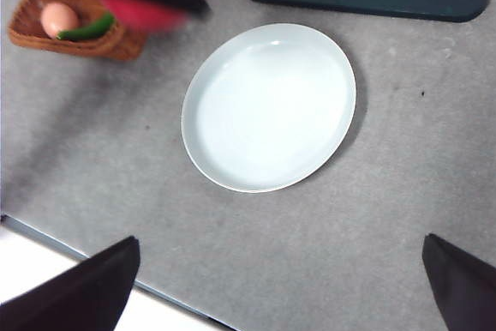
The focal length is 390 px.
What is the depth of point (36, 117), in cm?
51.5
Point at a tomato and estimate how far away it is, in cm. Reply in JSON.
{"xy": [141, 10], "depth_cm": 26.9}
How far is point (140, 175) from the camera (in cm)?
42.8
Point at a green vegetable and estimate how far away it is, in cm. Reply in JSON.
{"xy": [86, 29], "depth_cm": 46.2}
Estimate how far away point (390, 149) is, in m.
0.35
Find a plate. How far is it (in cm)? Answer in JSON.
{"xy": [270, 106], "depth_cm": 40.1}
